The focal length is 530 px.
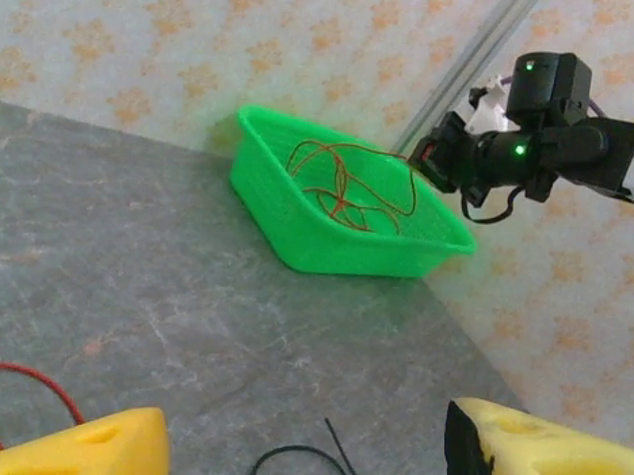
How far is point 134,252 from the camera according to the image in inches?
20.04

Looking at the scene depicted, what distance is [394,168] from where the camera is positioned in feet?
3.031

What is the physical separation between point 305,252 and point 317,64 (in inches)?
11.84

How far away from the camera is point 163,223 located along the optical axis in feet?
1.872

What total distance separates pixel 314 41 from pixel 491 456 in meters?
0.726

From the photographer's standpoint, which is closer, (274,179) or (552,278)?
(274,179)

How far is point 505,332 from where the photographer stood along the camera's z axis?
0.815m

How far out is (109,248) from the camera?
0.494m

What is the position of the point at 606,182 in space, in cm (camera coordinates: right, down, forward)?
(24.0, -4.6, 44.5)

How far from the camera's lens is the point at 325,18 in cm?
71.5

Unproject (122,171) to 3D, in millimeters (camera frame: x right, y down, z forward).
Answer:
(-223, -76, 605)

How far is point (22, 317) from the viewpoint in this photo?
1.259 ft

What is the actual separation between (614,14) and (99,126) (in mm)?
717

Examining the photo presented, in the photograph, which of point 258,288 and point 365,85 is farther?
point 365,85

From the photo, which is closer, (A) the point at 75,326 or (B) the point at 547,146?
(A) the point at 75,326

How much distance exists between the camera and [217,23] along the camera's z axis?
2.112 ft

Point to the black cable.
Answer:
[293, 449]

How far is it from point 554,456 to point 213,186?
2.157ft

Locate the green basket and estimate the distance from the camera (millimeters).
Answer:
[285, 230], 623 millimeters
